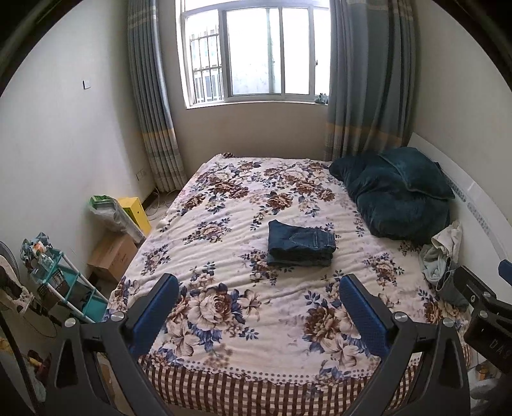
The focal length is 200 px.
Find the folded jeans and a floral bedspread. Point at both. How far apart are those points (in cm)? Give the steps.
Folded jeans: at (301, 243), depth ≈ 77.3 cm
Floral bedspread: at (224, 320), depth ≈ 62.9 cm
Difference in the image plane ≈ 39.7 cm
Depth difference = 77.3 - 62.9 = 14.4 cm
Distance = sqrt(difference in the image plane^2 + depth difference^2) = sqrt(39.7^2 + 14.4^2) = 42.2 cm
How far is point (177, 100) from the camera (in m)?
1.561
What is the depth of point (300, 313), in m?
0.637
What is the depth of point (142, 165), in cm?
184.0
